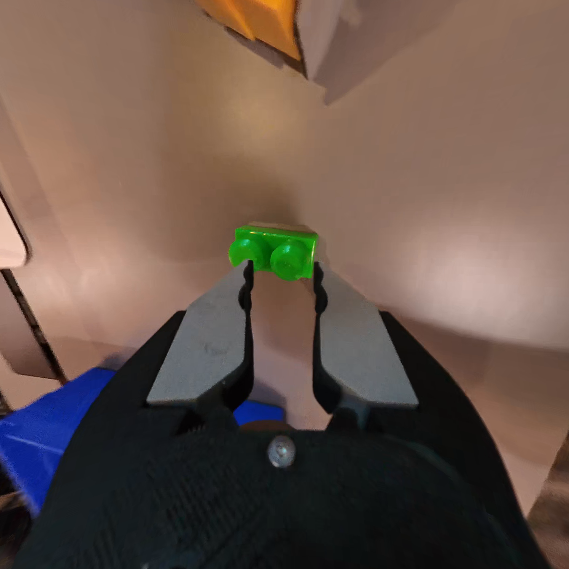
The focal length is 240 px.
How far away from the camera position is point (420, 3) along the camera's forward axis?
0.428 feet

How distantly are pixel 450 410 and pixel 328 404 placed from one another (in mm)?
32

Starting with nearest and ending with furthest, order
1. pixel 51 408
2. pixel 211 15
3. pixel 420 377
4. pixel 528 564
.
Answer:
1. pixel 528 564
2. pixel 420 377
3. pixel 211 15
4. pixel 51 408

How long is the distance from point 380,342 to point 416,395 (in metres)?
0.02

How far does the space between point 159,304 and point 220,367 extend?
0.717ft

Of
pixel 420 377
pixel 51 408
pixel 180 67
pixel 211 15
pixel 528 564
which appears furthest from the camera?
pixel 51 408

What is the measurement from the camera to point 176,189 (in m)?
0.20

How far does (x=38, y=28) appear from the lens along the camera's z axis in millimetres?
179

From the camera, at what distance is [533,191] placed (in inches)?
5.90

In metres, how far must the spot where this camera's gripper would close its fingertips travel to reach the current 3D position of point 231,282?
0.05

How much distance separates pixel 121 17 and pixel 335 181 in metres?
0.19

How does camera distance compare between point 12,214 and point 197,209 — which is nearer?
point 197,209

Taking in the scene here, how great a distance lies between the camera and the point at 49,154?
21.9 centimetres

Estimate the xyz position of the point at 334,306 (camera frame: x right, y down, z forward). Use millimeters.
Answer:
(20, 9, 95)

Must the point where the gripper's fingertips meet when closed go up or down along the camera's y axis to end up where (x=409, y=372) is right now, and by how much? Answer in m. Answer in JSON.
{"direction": "down", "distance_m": 0.040}

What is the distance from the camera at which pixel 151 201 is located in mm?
214

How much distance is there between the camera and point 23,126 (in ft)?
0.70

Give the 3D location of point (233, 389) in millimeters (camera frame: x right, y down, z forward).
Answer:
(-15, 31, 70)

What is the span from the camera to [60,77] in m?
0.19

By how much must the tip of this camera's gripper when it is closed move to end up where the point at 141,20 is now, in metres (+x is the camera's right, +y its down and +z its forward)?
(-0.097, -0.166, 0.010)

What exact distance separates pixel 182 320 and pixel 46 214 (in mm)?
274

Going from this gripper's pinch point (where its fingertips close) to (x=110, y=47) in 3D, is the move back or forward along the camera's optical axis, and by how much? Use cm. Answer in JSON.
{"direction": "forward", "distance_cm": 2.1}

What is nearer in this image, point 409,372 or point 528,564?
point 528,564

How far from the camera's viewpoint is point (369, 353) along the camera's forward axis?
76mm

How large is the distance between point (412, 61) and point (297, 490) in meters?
0.21

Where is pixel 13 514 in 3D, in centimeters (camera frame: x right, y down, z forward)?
(-195.6, 166.5, 172.5)

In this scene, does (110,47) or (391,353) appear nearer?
(391,353)
